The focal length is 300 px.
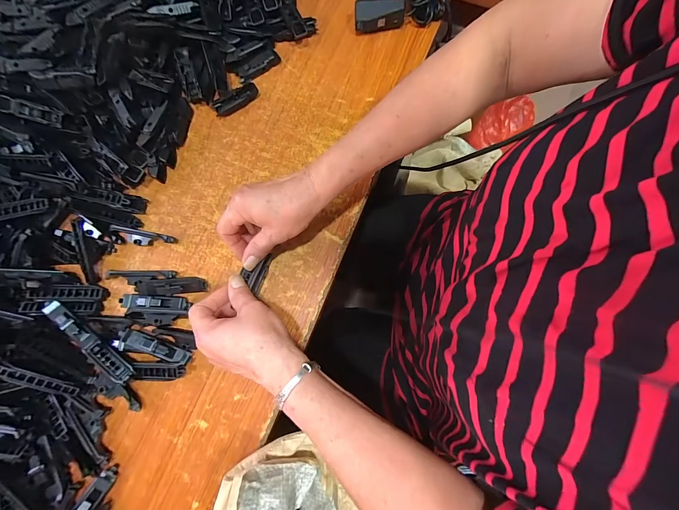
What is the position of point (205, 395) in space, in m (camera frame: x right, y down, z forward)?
(-0.154, 0.161, 0.348)

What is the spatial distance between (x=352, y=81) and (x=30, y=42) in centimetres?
39.5

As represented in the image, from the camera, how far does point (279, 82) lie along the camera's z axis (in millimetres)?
434

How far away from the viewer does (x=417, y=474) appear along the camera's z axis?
231mm

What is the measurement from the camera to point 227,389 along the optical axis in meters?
0.349

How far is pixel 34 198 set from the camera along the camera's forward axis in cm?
36.3

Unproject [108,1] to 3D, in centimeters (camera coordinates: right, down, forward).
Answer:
(-29.6, -32.4, 38.8)

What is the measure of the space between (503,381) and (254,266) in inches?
10.15

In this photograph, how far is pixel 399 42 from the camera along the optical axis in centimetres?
44.1

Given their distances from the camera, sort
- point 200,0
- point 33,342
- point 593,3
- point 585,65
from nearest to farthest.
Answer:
point 593,3, point 585,65, point 33,342, point 200,0

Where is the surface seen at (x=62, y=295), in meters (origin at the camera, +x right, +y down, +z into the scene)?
(-0.328, 0.048, 0.359)

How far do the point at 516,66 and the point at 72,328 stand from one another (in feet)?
1.706

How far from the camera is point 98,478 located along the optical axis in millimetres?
322

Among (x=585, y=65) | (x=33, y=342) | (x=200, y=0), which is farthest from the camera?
(x=200, y=0)

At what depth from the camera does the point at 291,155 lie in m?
0.409

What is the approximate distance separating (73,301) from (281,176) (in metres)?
0.286

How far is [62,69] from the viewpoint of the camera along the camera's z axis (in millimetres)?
367

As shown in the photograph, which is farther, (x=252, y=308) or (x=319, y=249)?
(x=319, y=249)

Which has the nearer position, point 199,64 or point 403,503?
point 403,503

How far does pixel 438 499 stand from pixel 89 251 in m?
0.445

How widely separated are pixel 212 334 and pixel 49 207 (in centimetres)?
27.5

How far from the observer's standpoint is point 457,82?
28.1cm

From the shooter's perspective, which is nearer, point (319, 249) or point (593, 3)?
point (593, 3)
